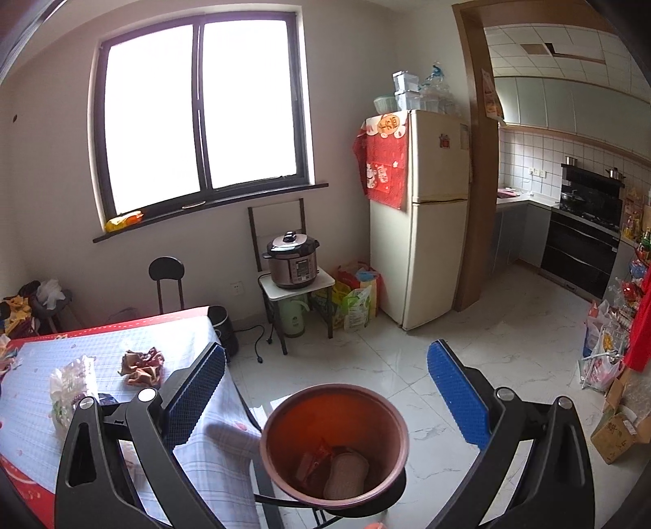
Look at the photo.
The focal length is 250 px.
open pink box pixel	Open pink box not found.
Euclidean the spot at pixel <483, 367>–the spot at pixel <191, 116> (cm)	237
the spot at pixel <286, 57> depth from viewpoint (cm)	126
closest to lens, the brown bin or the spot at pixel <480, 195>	brown bin
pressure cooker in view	Yes.
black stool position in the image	<167, 277>
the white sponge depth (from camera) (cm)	White sponge not found.
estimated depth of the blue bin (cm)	No blue bin in this image.
